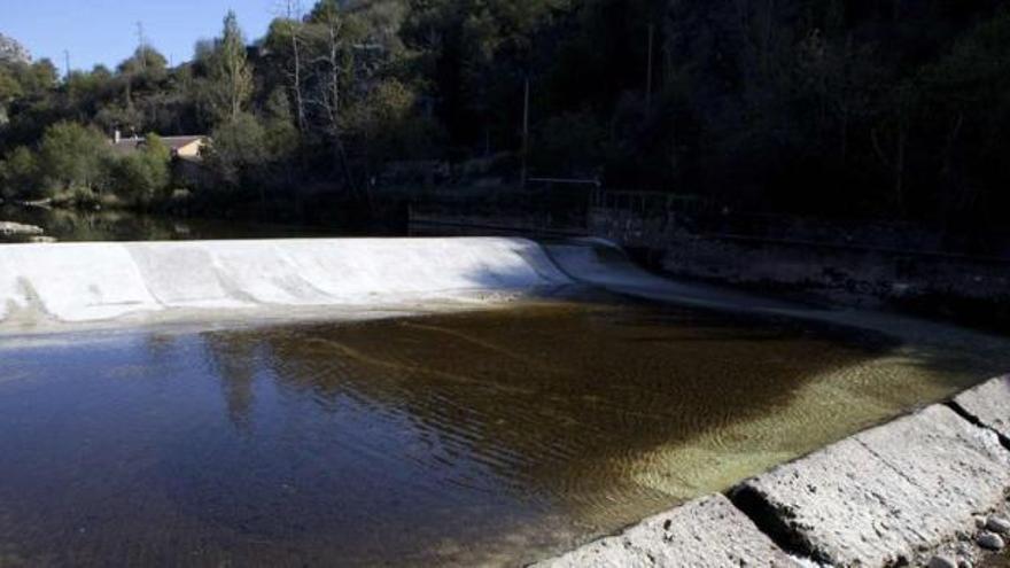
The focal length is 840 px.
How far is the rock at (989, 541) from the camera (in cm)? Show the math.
Edge pixels: (976, 537), (1006, 545)
Actual size ≈ 20.0 cm
Size in pixels = √((1006 − 976)² + (545 − 537)²) = 31 px
Depth = focal length × actual size ÷ size in pixels = 840 × 20.0 ÷ 31 = 541.9 cm
